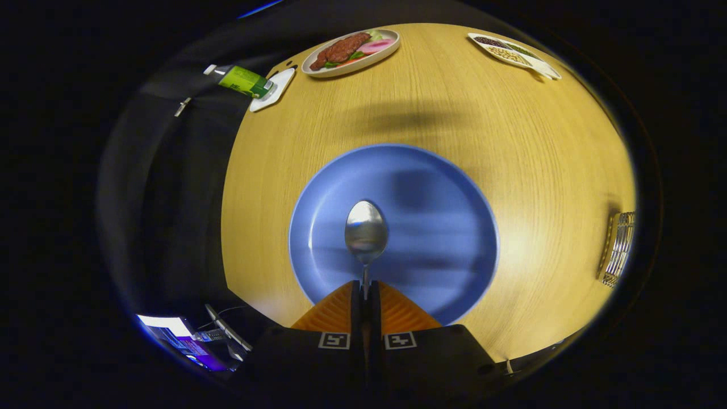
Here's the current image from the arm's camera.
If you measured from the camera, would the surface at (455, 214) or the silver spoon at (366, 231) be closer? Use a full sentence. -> Of the surface at (455, 214) and the silver spoon at (366, 231), the shallower in depth is the surface at (455, 214).
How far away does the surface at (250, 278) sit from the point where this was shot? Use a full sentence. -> The surface at (250, 278) has a depth from the camera of 29.6 centimeters.
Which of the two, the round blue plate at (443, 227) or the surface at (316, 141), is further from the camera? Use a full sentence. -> From the camera's viewpoint, the farther of the round blue plate at (443, 227) and the surface at (316, 141) is the surface at (316, 141).
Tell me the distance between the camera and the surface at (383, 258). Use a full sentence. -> The surface at (383, 258) is at a depth of 18.3 centimeters.
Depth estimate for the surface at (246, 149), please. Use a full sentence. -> The camera sees the surface at (246, 149) at a depth of 32.5 centimeters.
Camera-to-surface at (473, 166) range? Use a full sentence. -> The image puts the surface at (473, 166) at a depth of 15.5 centimeters.
